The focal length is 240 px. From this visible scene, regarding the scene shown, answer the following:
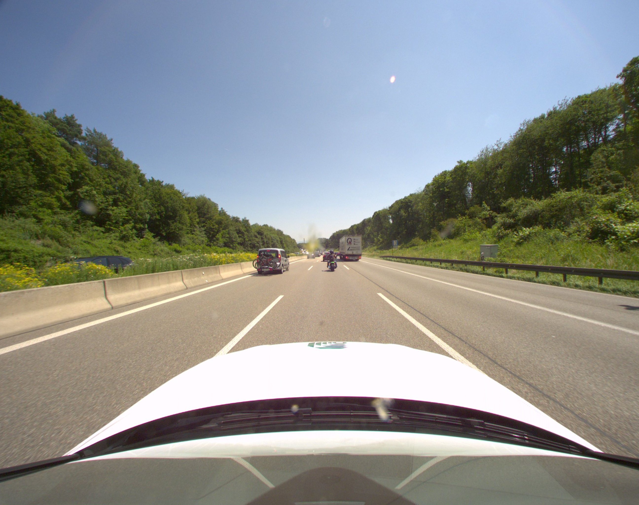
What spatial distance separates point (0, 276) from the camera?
4722 mm

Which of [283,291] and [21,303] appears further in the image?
[283,291]

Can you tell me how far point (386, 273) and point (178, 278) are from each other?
38.3 feet

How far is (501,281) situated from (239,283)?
40.6ft

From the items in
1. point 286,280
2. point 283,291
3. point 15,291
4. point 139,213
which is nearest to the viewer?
point 15,291

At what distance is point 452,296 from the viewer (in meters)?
7.72

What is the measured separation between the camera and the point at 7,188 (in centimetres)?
2526

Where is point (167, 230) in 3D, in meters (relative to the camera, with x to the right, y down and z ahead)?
(-34.21, -4.38, 52.23)

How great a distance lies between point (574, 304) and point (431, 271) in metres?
10.2

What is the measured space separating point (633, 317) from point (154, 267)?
48.7 feet

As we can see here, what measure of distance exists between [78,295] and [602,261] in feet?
62.2

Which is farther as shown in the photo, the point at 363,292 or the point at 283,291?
the point at 283,291

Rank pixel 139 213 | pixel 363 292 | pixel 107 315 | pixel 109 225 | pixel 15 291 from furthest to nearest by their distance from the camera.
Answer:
pixel 139 213
pixel 109 225
pixel 363 292
pixel 107 315
pixel 15 291

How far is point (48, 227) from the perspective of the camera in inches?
1079

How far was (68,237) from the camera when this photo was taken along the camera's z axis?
1150 inches

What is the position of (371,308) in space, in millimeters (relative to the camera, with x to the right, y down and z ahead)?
(1222, 1472, 6186)

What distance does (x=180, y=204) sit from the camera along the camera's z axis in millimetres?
55584

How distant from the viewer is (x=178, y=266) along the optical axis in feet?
35.7

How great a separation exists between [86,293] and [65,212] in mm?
40808

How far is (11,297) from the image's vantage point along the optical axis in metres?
4.70

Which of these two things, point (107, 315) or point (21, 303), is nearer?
point (21, 303)

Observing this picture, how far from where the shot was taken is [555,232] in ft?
51.2

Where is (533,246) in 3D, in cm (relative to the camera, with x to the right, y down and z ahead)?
(1397, -27, 1590)
